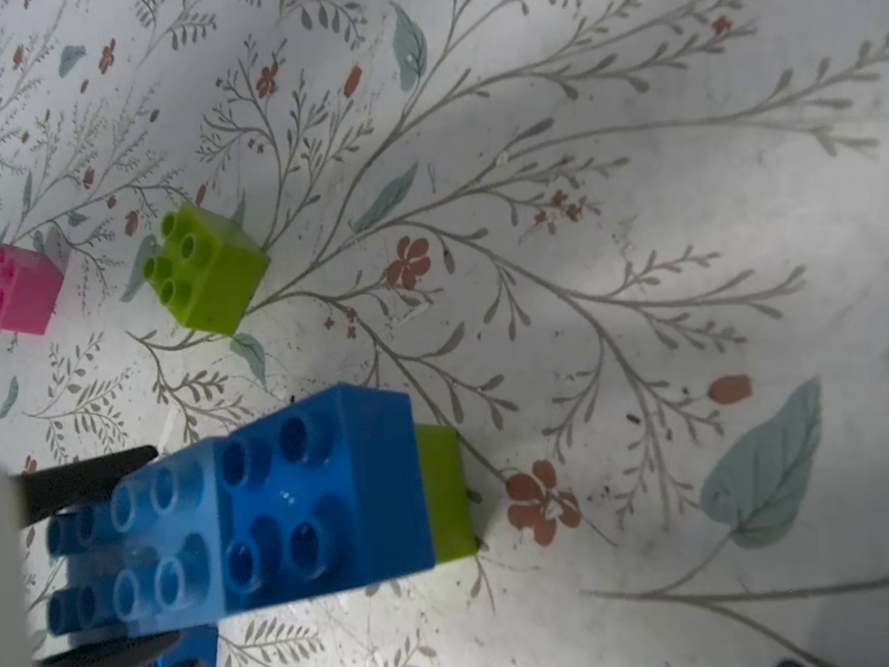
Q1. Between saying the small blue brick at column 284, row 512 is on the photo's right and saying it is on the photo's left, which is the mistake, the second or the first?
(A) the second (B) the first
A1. B

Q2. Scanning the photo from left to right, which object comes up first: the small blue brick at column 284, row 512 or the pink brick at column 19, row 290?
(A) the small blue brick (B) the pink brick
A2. B

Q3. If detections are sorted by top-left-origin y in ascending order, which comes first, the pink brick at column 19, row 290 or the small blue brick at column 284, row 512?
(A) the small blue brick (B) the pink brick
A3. B

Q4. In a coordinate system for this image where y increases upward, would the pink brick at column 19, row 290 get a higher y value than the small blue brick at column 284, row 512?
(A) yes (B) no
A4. A

